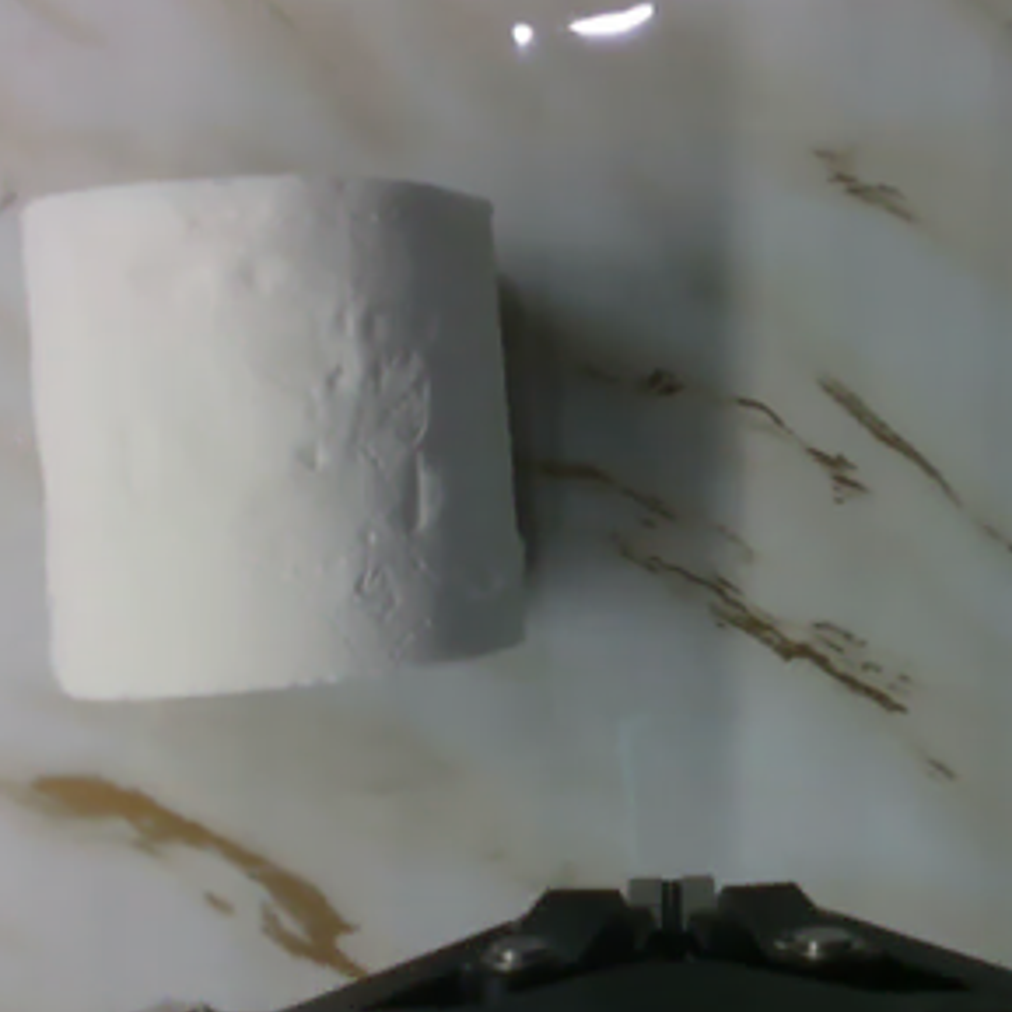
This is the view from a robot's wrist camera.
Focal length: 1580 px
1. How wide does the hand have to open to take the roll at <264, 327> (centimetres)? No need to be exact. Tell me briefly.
A grasp on the roll at <264, 327> requires a jaw opening of about 10 centimetres.
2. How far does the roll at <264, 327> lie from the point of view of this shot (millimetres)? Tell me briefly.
The depth of the roll at <264, 327> is 325 millimetres.
